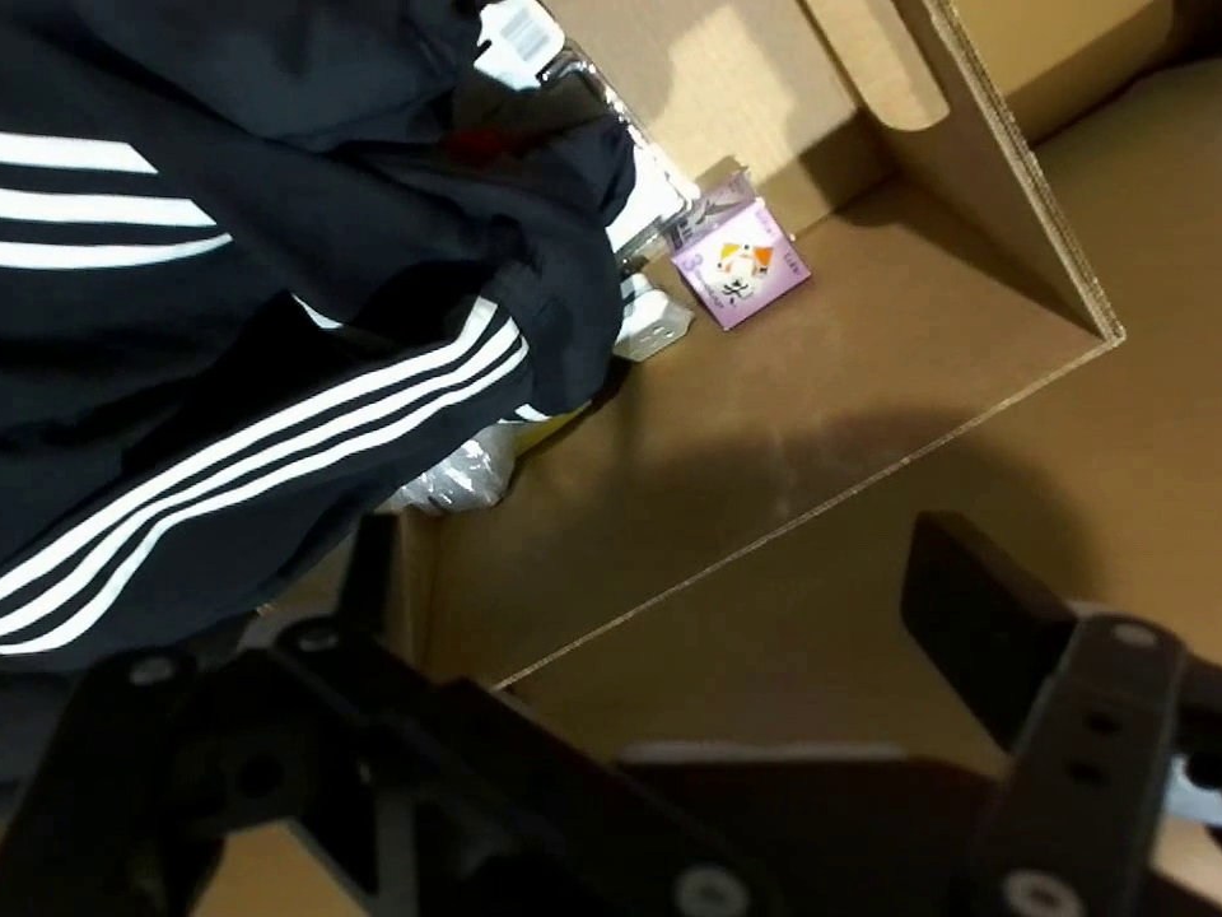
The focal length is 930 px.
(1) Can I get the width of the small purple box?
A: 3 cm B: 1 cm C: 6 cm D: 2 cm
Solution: C
